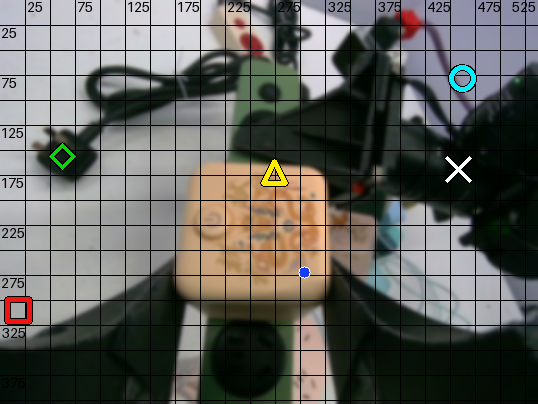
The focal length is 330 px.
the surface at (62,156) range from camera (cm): 25.9
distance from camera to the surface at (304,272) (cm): 11.1
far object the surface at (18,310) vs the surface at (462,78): surface at (462,78)
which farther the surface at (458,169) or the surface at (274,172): surface at (458,169)
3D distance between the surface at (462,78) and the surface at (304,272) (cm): 80.9
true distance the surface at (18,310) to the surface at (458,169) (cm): 33.2
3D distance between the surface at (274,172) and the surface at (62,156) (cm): 21.9
